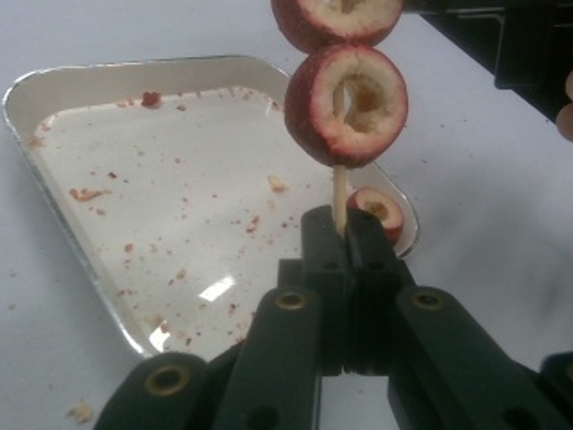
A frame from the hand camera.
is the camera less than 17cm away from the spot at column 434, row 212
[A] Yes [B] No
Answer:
B
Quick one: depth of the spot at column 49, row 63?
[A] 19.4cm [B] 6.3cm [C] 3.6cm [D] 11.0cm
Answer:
A
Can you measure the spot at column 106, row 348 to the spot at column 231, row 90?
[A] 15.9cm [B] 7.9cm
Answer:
A
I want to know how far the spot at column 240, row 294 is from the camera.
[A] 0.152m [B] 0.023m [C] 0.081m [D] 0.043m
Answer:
A
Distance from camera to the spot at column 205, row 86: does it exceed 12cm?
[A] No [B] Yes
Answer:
B
